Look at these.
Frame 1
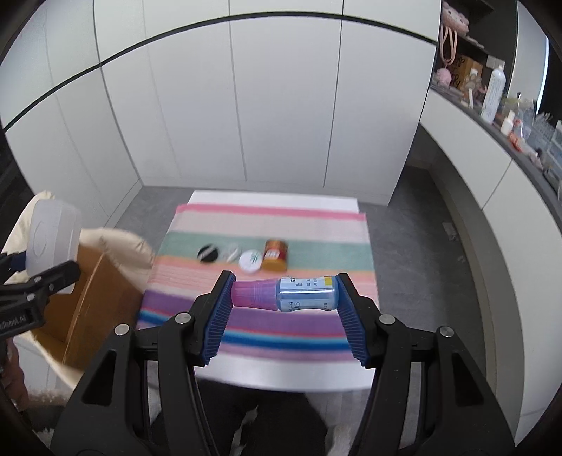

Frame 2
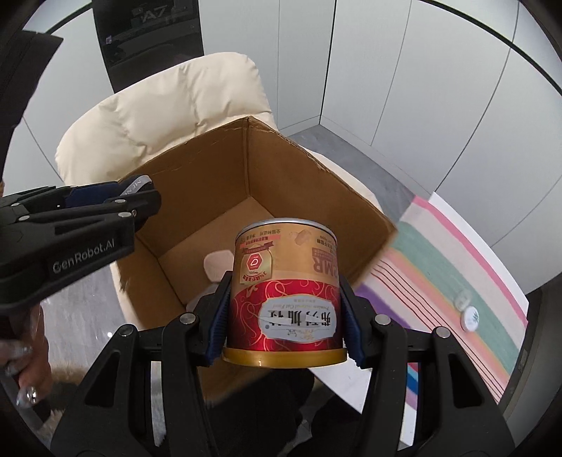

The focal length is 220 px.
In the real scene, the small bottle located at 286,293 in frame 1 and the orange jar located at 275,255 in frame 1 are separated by 37.8 cm, point to point.
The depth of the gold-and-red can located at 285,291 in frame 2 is 7.9 cm.
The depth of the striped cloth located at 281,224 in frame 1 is 60.6 cm.
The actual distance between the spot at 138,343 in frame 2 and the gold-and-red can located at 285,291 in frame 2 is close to 6.3 cm.
